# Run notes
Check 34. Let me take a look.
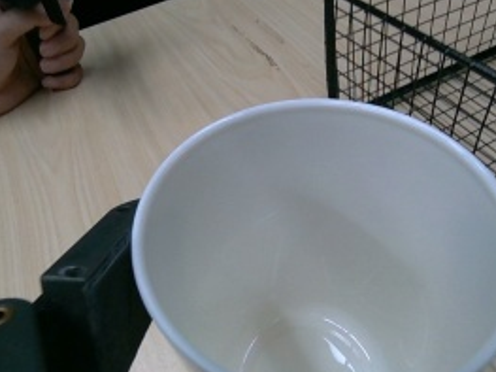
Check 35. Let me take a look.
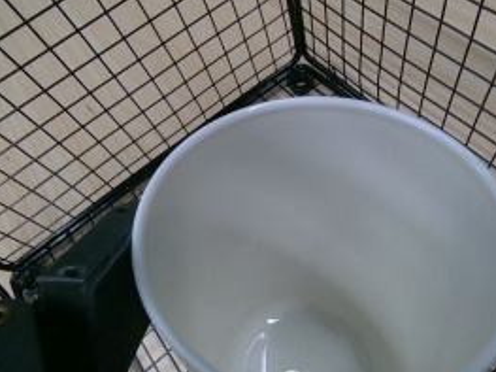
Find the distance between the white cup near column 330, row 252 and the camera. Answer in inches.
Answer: 4.3in.
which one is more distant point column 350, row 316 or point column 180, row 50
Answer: Point column 180, row 50.
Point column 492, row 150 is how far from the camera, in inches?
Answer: 7.6in.
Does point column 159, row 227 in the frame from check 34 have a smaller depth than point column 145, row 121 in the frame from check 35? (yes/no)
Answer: Yes.
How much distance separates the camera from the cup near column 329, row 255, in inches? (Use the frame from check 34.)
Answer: 4.5in.
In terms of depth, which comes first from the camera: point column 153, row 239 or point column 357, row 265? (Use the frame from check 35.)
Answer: Point column 153, row 239.
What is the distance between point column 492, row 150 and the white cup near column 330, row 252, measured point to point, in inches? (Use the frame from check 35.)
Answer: 5.3in.
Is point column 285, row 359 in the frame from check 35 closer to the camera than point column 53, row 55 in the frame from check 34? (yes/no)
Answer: Yes.
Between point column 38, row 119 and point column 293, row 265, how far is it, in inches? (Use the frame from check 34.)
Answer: 12.5in.
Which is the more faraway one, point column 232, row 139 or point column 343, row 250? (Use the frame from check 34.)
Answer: Point column 343, row 250.
